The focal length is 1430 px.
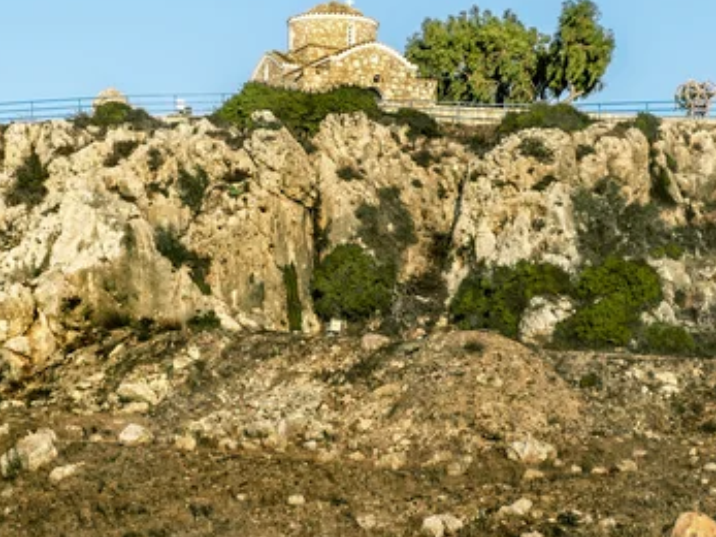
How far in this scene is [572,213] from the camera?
58726mm

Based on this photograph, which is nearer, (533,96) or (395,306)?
(395,306)

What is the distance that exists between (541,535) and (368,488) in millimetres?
5796

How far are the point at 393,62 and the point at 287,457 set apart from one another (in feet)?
117

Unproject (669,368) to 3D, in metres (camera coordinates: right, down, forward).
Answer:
(9.87, 3.16, 45.61)

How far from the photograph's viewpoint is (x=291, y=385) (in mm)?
45070

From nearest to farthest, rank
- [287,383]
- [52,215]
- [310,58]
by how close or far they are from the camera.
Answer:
[287,383]
[52,215]
[310,58]

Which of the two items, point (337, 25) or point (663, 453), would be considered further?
point (337, 25)

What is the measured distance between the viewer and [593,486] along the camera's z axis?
124ft

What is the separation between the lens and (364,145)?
207 feet

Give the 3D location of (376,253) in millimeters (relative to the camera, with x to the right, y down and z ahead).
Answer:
(775, -648, 59863)

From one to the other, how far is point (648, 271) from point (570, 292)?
11.0ft

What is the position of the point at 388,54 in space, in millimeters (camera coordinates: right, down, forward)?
(1585, -10927, 73083)

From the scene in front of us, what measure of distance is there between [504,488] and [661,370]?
963 centimetres

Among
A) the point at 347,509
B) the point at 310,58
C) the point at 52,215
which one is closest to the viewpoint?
the point at 347,509

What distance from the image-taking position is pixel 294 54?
7674 centimetres

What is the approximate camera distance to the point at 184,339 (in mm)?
48643

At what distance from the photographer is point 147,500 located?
38276 millimetres

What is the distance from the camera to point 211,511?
3735 centimetres

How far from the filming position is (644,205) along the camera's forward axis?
60.4m

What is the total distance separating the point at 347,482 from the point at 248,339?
1092cm

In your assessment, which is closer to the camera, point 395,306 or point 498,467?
point 498,467

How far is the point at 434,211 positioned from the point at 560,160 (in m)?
6.11
